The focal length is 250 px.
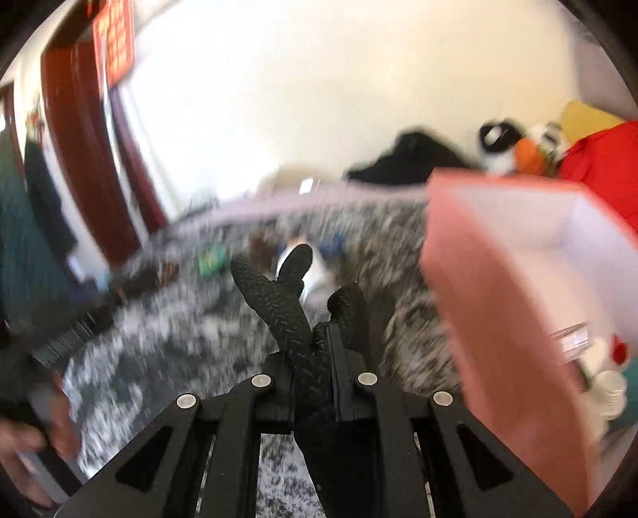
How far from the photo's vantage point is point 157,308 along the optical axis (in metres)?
0.348

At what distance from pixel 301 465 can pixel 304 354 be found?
136mm

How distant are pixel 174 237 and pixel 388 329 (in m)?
0.576

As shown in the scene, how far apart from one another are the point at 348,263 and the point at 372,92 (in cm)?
47.9

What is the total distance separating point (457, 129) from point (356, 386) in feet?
2.259

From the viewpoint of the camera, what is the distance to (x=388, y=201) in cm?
45.8

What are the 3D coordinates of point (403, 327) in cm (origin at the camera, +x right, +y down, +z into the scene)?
(9.4, 5.9, 23.8)

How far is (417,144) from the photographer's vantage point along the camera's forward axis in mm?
517

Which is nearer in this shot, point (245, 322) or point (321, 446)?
point (321, 446)

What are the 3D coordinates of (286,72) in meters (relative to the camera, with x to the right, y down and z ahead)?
(-0.074, -0.532, 0.490)

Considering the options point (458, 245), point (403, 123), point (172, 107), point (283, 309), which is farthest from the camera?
point (172, 107)

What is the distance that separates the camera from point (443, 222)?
198 millimetres

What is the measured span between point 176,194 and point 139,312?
2.144 feet

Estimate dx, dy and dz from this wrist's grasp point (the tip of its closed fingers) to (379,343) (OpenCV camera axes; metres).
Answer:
(0.064, 0.036, 0.101)

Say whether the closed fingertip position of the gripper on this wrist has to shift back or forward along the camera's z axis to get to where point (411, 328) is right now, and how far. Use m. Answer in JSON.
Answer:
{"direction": "forward", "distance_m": 0.106}

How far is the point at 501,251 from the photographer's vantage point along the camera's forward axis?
11.8cm

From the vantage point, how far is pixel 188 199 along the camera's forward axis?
827mm

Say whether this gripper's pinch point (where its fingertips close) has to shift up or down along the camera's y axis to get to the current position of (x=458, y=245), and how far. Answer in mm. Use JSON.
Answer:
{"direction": "up", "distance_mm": 57}

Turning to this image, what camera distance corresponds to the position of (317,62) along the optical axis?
0.459 m

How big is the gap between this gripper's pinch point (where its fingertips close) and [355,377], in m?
0.052

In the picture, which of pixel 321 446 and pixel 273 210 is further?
pixel 273 210

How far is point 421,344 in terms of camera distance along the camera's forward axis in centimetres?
21.7

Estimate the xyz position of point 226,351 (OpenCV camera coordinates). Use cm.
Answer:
(-10.1, 9.3, 25.9)

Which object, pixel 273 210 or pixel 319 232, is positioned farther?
pixel 273 210

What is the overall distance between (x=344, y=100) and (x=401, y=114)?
0.498 ft

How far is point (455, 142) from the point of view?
1.669 feet

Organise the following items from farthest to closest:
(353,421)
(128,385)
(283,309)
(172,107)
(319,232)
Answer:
1. (172,107)
2. (319,232)
3. (128,385)
4. (283,309)
5. (353,421)
